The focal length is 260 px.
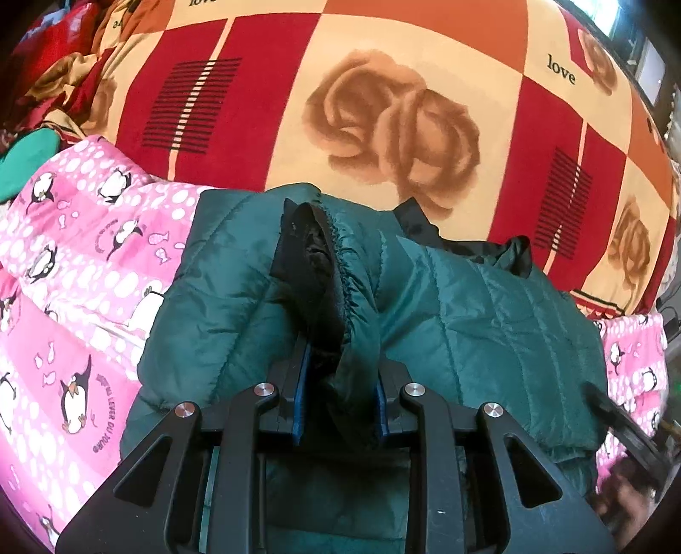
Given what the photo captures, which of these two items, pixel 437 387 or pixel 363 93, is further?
pixel 363 93

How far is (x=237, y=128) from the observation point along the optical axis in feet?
0.82

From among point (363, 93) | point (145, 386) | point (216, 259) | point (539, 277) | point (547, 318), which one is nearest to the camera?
point (145, 386)

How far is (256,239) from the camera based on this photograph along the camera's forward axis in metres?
0.16

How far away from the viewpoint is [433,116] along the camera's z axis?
0.23 meters

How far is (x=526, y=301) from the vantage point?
0.17 meters

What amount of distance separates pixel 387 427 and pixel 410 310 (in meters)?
0.08

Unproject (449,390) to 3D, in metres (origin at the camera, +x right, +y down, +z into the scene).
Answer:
(0.054, 0.053, 0.110)

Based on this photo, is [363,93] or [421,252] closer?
[421,252]

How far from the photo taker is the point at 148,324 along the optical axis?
0.484 feet

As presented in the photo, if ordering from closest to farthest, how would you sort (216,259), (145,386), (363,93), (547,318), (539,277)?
(145,386), (216,259), (547,318), (363,93), (539,277)

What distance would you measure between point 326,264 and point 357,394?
53 millimetres

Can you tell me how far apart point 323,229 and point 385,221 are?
15.5cm

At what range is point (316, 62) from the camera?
0.724 ft

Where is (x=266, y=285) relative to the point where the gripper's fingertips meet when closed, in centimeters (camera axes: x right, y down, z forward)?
(-4.0, -3.1, 1.7)

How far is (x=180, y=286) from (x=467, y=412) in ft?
0.49

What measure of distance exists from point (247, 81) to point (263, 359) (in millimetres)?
305

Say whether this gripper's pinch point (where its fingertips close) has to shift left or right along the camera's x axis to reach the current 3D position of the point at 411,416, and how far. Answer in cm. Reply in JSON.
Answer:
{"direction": "right", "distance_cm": 2.3}

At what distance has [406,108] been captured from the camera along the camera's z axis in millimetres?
232

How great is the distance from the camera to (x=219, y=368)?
0.11 m

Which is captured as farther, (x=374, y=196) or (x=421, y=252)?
(x=374, y=196)

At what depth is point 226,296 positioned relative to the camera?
0.442 feet

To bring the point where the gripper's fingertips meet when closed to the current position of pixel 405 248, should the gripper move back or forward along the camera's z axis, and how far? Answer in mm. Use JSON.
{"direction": "forward", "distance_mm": 26}

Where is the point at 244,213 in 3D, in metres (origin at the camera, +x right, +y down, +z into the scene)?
(-0.065, -0.047, 0.173)

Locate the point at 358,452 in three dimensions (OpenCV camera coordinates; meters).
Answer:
(0.010, 0.085, 0.109)

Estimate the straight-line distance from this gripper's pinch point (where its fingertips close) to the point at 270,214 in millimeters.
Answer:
107

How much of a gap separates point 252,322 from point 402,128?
242 mm
